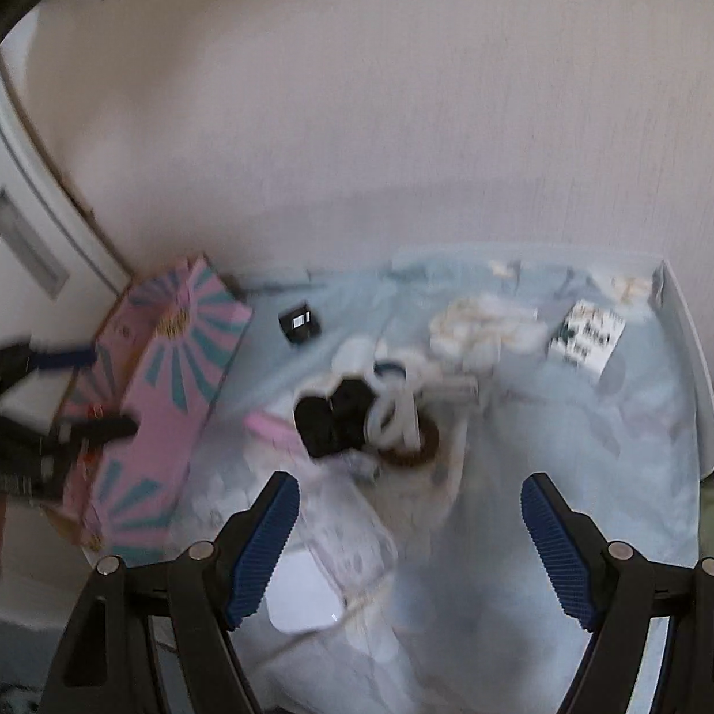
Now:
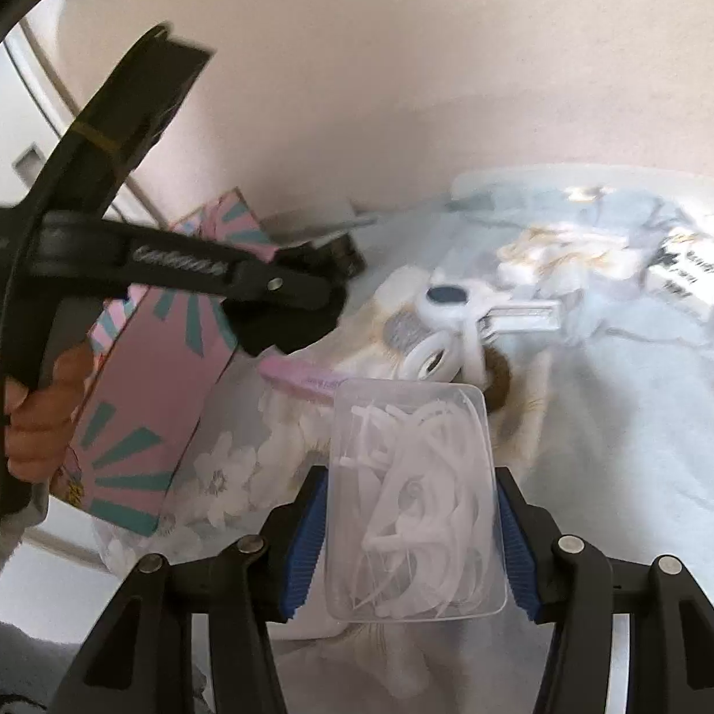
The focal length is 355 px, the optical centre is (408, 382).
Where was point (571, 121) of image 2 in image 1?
[505, 205]
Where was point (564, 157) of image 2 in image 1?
[496, 238]
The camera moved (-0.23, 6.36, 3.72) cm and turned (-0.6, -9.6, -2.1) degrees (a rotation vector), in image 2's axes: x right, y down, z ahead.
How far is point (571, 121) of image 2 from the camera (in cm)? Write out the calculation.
Same point in image 1: (505, 205)
Lens distortion: too large to triangulate
Depth by eye ~ 20.2 cm
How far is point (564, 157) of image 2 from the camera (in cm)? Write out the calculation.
Same point in image 1: (496, 238)
Lens distortion: too large to triangulate
Depth by eye ~ 23.4 cm
